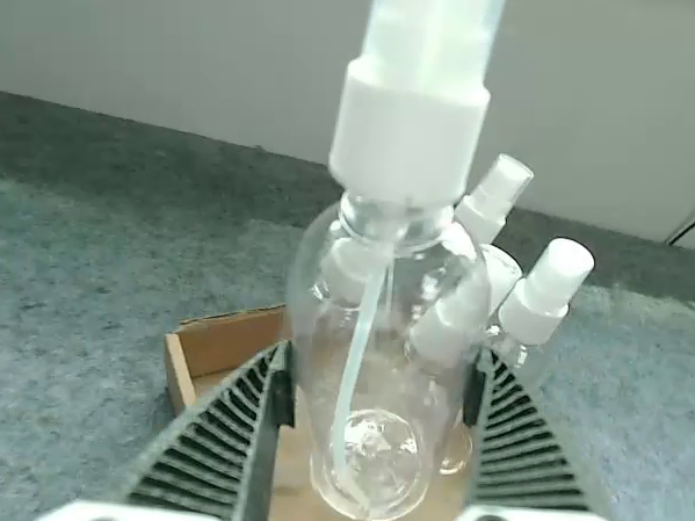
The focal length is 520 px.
Find the depth of the cardboard box @ (216, 339). Give it in meters. Number only.
Answer:
0.264
The cardboard box @ (216, 339) from the spot at (0, 135), distance? Give it in meters. Number only.
Answer:
0.253
Along the viewing direction, how far away is the spot at (292, 23)? Give it in meters. Number only.
Answer:
0.386
how far away is the spot at (627, 9) from the camera in this shot
Give it in meters. Number only.
Answer:
0.367
What's the as-the-crow-flies distance from the spot at (292, 23) to the spot at (37, 100)? Give it in meters. Number only.
Answer:
0.216
From this vantage point, how far off is the spot at (37, 100)? Give it in meters. Number only.
Answer:
0.426
Report the depth value at the spot at (157, 321). Give it in meters. Number only.
Answer:
0.297
Can you estimate how far the spot at (526, 106) is from the spot at (157, 321)? Give it in meters. Number only.
Answer:
0.324
